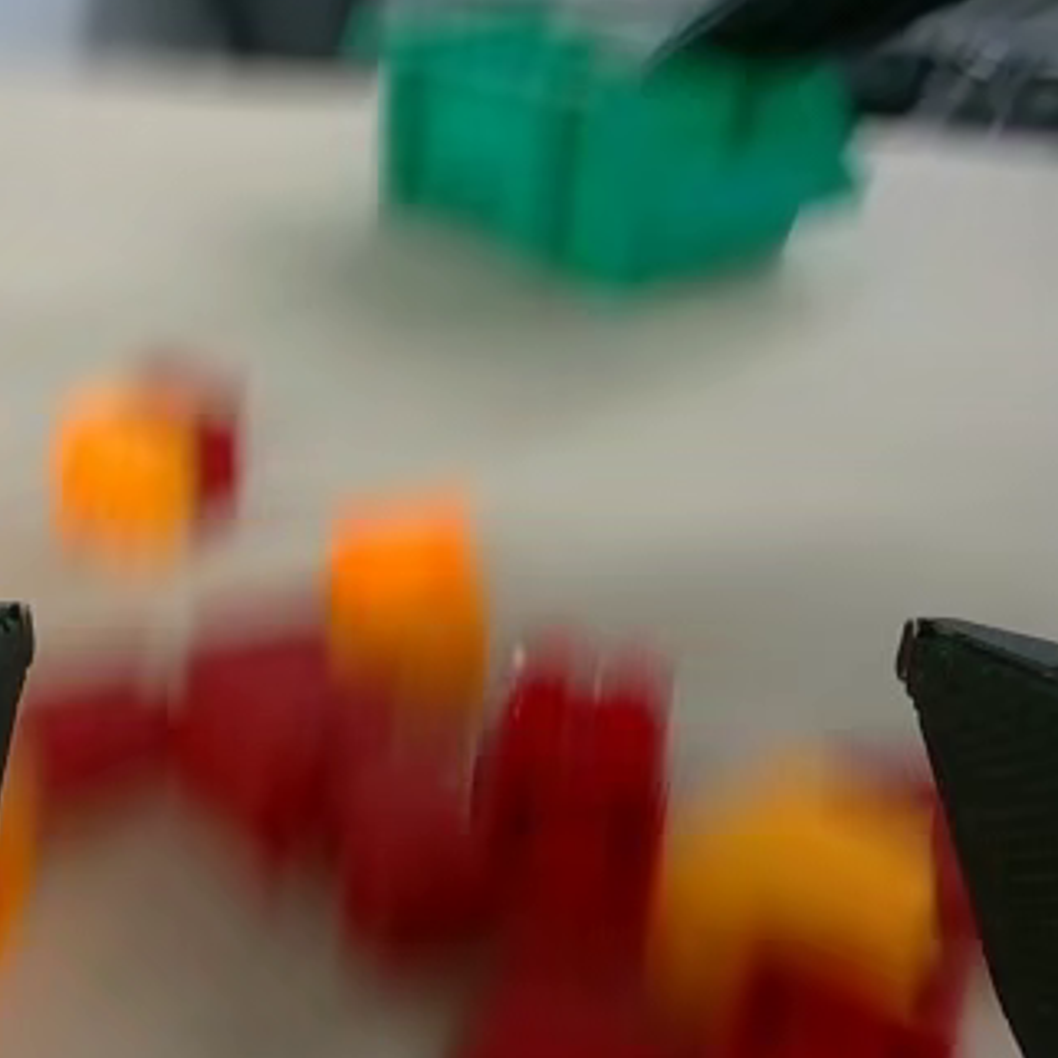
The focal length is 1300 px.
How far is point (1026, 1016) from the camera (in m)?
0.08
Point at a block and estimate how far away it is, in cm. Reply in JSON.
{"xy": [402, 563], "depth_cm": 26.1}
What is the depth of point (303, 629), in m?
0.26
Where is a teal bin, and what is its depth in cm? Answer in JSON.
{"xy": [622, 169], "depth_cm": 46.6}
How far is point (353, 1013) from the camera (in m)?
0.20
